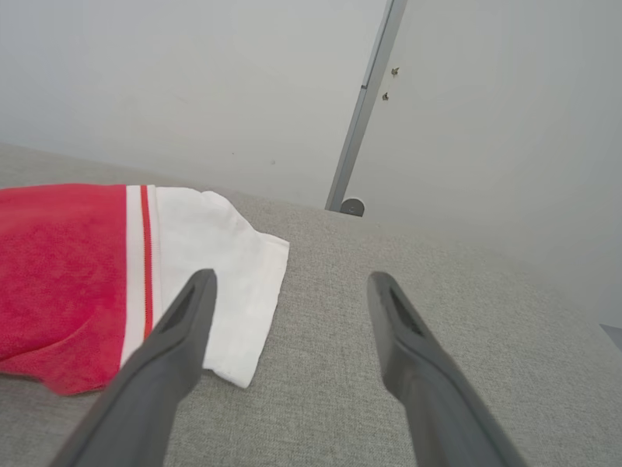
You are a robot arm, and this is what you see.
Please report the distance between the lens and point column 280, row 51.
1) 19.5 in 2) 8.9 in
1)
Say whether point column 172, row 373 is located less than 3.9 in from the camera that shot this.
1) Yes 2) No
1)
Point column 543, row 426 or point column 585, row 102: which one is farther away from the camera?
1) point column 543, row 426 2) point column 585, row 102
2)
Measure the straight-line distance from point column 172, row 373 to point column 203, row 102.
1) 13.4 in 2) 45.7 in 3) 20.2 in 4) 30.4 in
3)
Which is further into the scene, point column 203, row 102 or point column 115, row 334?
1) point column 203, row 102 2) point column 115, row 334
1)
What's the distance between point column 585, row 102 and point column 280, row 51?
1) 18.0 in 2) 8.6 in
1)
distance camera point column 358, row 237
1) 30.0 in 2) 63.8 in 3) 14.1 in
3)
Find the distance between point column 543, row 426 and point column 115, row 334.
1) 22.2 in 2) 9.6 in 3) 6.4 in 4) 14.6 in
2)
